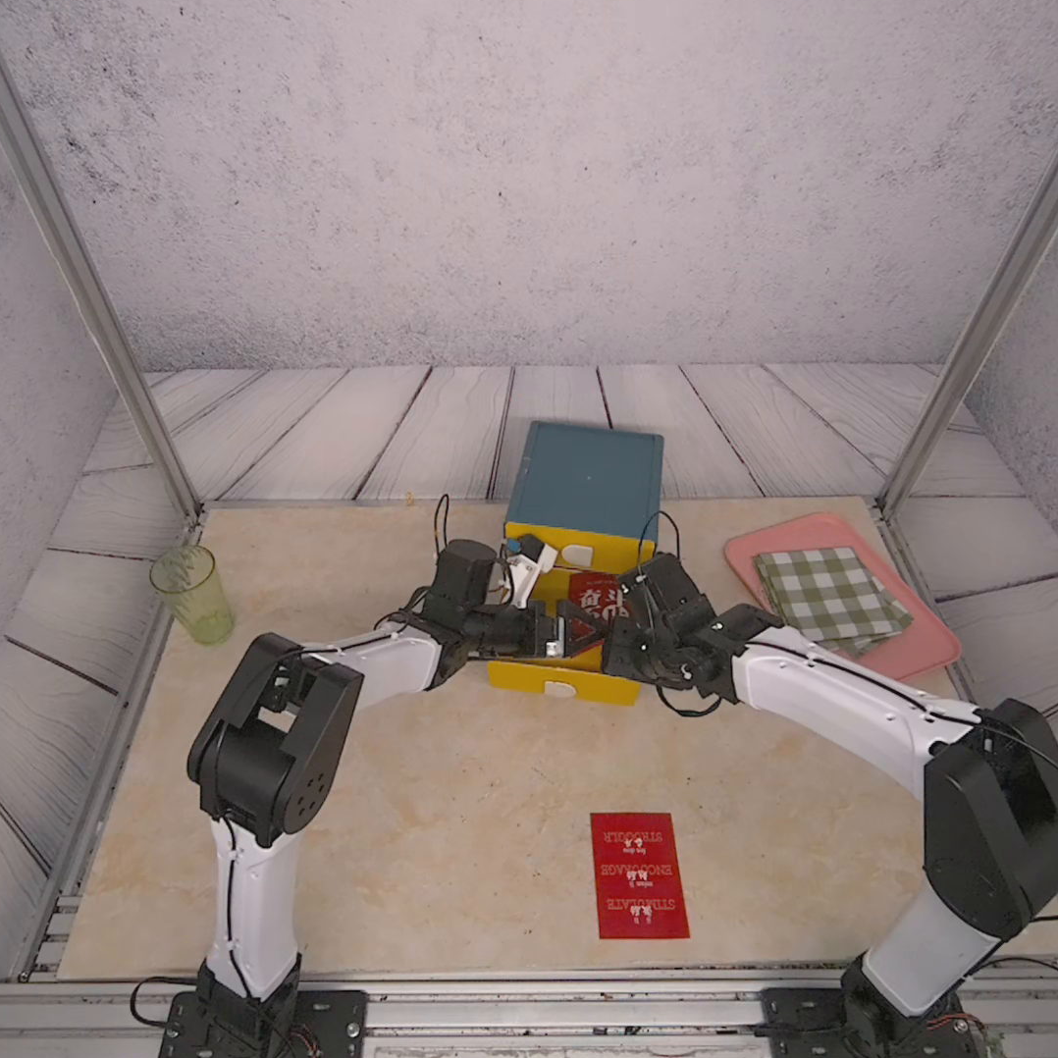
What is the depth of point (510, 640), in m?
0.852
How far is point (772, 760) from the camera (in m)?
0.941
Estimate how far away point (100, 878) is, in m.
0.853
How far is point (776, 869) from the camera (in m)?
0.856
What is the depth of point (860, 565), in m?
1.128
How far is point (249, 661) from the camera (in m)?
0.568
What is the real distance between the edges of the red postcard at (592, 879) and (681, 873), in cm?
10.3
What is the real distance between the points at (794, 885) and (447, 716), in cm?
46.0
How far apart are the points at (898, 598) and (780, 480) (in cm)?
27.1
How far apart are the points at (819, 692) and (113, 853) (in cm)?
80.1
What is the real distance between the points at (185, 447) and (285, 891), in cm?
79.7
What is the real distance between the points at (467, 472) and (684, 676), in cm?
65.1
